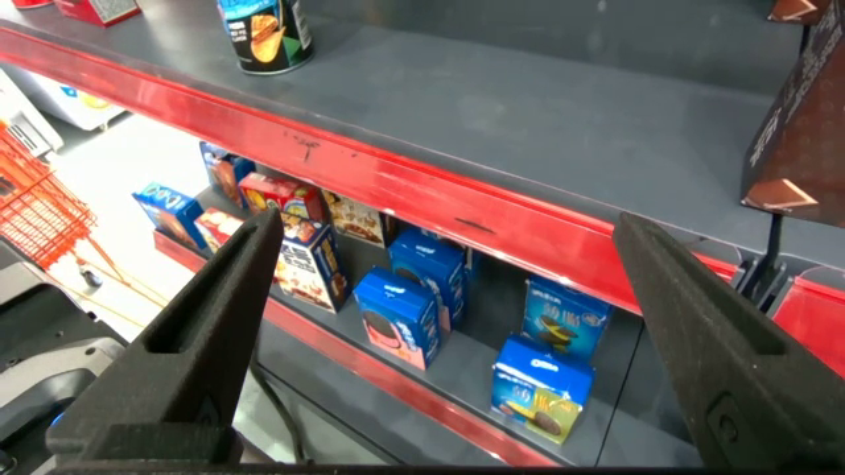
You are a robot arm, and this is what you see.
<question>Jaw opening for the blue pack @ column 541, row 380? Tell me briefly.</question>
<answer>95 mm wide.</answer>
